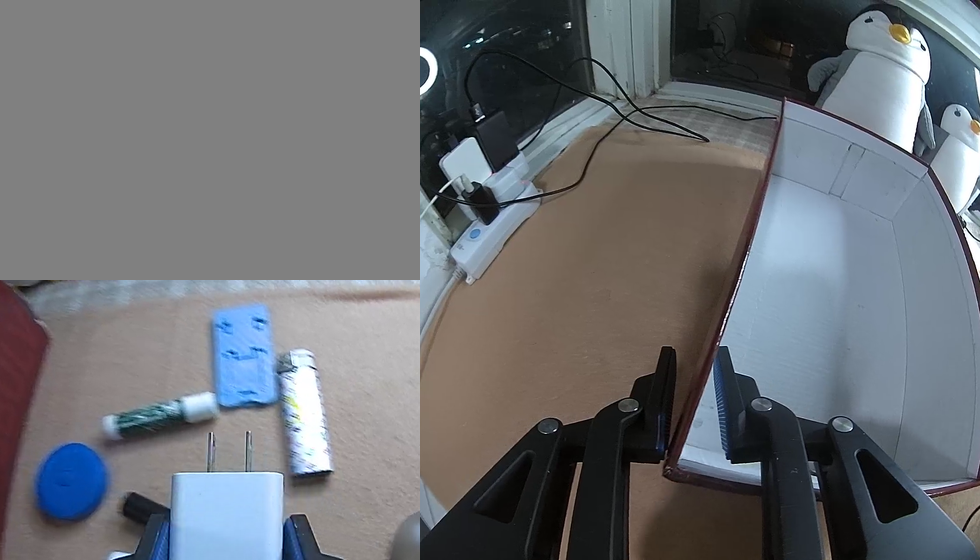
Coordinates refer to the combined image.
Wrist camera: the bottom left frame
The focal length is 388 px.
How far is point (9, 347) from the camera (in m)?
0.246
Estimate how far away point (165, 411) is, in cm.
23.2
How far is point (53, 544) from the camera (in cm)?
22.2
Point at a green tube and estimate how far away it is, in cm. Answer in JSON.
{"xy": [159, 416], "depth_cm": 23.2}
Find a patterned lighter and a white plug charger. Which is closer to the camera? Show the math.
Patterned lighter: at (307, 422), depth ≈ 22.1 cm
White plug charger: at (226, 549), depth ≈ 10.9 cm
Comparison: 10.9 < 22.1
Closer to the camera: white plug charger
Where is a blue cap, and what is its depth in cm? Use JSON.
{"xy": [71, 481], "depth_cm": 22.4}
